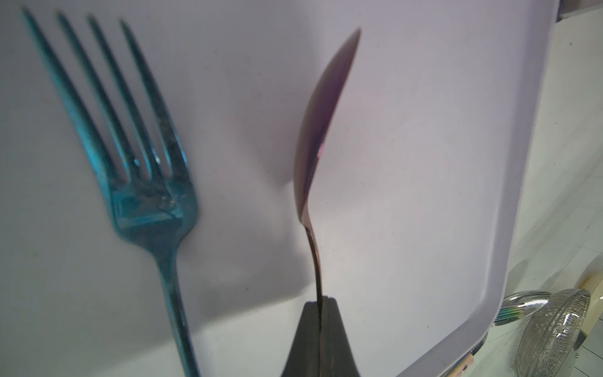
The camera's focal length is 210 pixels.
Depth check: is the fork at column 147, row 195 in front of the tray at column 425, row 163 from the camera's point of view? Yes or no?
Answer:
yes
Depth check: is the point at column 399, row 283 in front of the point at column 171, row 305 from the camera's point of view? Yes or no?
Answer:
no
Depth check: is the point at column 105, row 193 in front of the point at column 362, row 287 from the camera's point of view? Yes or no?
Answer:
yes
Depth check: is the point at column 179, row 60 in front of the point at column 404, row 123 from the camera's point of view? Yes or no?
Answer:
yes
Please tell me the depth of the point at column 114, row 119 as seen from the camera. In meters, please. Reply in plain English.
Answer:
The photo places the point at column 114, row 119 at a depth of 0.057 m.
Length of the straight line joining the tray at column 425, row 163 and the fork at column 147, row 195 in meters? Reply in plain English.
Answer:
The straight-line distance between the tray at column 425, row 163 and the fork at column 147, row 195 is 0.123 m.
